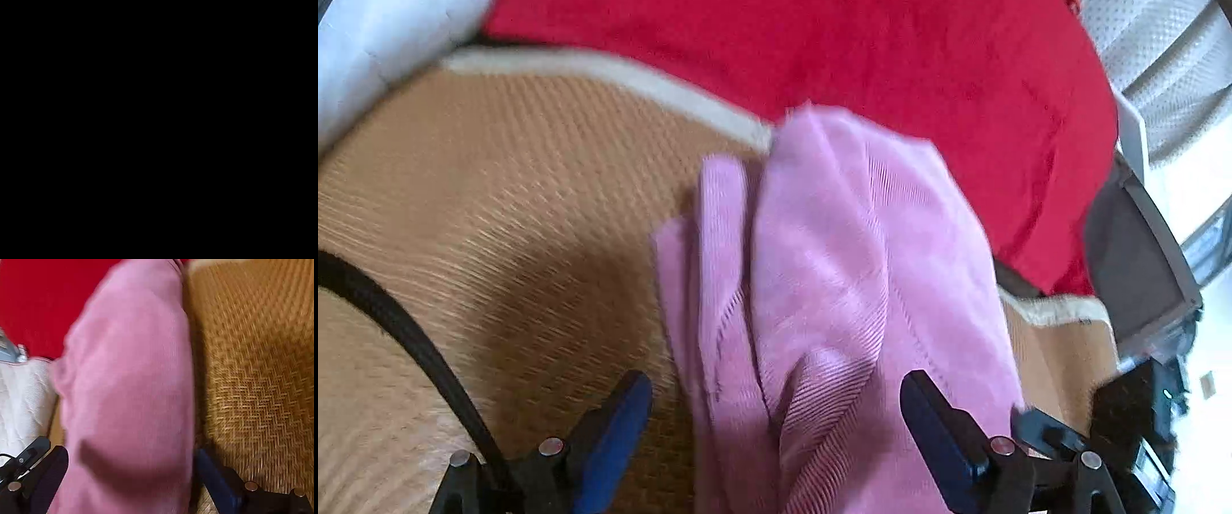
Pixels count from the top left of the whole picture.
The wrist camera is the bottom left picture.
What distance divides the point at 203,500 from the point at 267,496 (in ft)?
0.184

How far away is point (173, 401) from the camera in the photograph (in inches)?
5.12

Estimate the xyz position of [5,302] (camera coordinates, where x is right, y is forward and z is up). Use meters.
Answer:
(-0.600, 0.530, 0.361)

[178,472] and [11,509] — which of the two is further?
[178,472]

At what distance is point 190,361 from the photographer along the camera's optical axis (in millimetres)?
146

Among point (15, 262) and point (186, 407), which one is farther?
point (15, 262)

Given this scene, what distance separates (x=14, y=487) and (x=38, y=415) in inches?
20.42

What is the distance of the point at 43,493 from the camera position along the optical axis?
0.066 m

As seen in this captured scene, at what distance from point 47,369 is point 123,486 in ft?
1.844

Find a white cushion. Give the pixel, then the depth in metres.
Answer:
[11,400], 0.582 metres

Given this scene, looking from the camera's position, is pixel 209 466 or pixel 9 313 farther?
pixel 9 313

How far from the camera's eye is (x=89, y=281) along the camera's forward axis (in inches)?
13.90

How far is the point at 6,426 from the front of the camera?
20.80 inches

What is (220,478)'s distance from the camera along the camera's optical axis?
0.084 meters

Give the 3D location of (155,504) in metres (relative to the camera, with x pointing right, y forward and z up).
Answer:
(0.002, 0.102, -0.074)

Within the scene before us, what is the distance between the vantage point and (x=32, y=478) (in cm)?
6.6

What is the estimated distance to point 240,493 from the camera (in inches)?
2.74

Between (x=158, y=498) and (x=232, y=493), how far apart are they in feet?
0.172
